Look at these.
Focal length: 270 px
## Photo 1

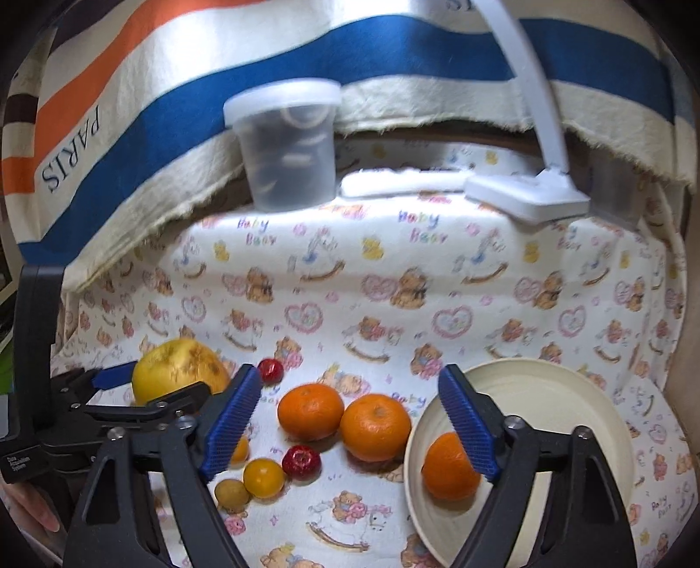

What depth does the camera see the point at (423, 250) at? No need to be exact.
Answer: ~20 cm.
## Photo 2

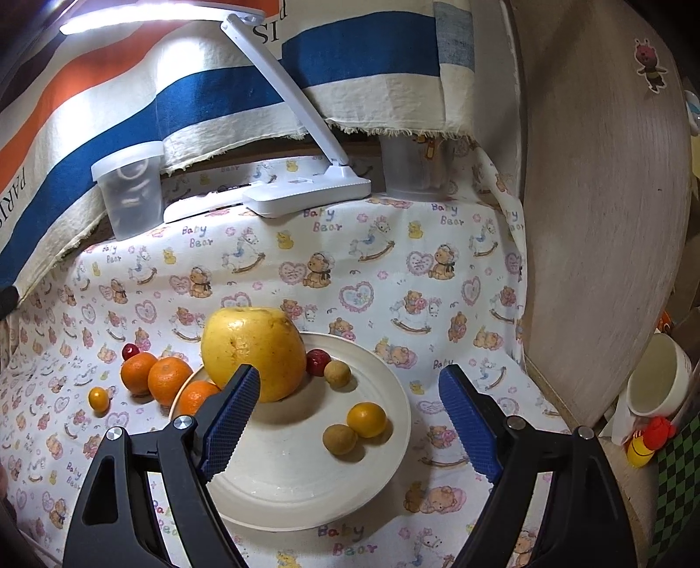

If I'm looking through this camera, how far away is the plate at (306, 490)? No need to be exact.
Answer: ~15 cm.
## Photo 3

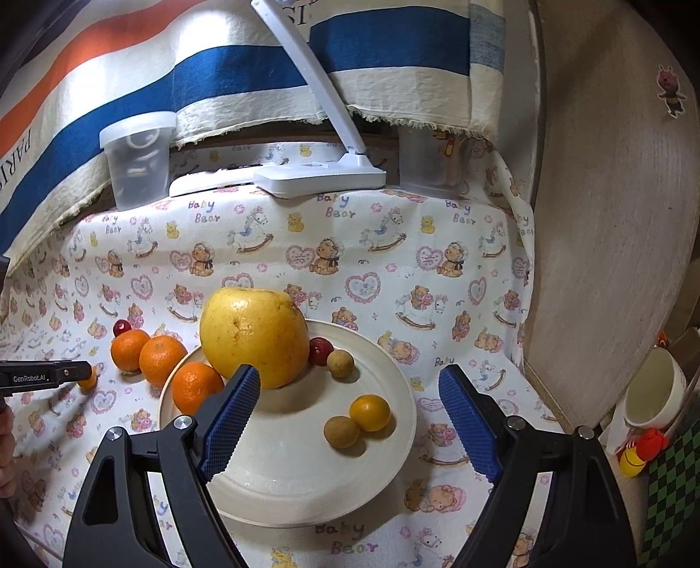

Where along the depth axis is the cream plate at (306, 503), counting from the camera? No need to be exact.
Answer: ~13 cm.
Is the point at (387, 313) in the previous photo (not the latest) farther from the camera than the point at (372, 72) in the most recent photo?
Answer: Yes.
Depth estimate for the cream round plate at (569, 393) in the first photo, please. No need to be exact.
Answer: ~17 cm.
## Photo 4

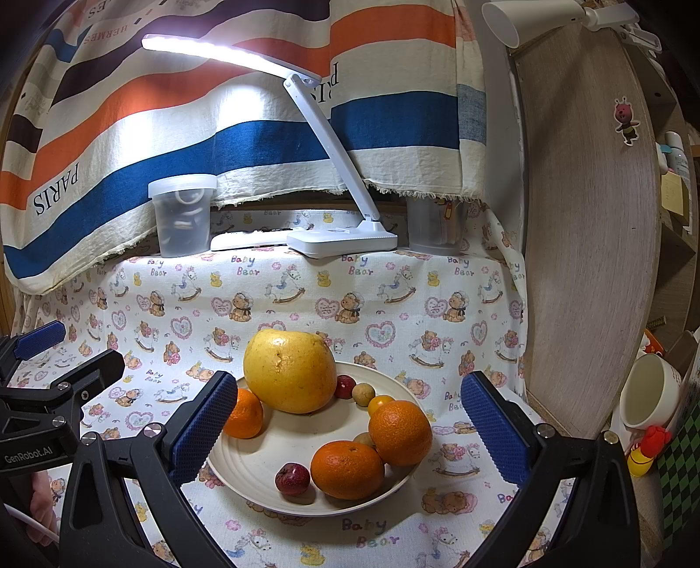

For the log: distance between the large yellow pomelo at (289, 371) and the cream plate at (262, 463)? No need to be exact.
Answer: ~8 cm.
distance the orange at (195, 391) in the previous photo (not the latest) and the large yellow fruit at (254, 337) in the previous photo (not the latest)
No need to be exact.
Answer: ~6 cm.
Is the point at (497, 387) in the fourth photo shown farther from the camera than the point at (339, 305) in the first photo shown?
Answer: Yes.
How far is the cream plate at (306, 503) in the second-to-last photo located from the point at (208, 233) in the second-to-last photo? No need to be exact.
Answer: ~25 cm.
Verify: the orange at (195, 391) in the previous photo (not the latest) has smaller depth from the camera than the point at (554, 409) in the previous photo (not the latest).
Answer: Yes.
